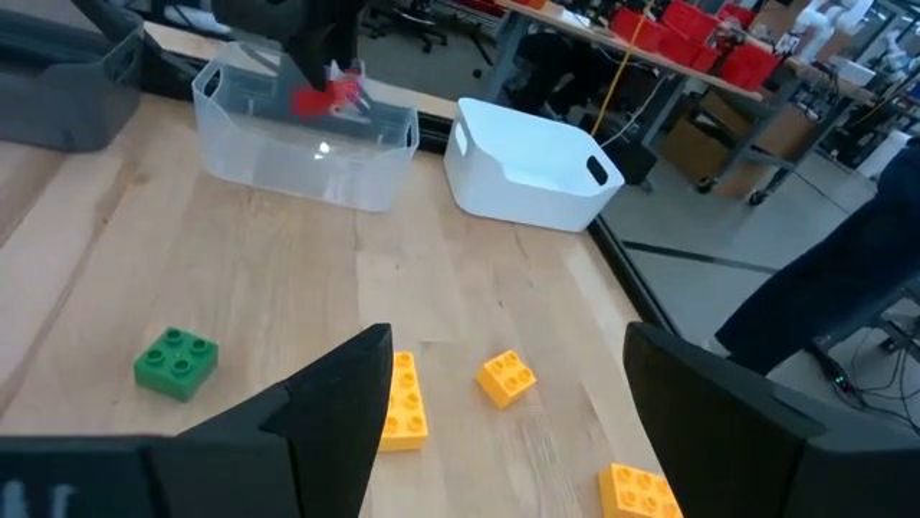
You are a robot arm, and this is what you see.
- If you were moving the green block near (174, 366) instead, would you move it right or left, as the camera sees it, to put it dead centre?
- Right.
- If the green block near (174, 366) were in the middle of the frame, which direction, right or left, would the camera turn to put the yellow single-stud block near (506, 379) there instead?
- Right.
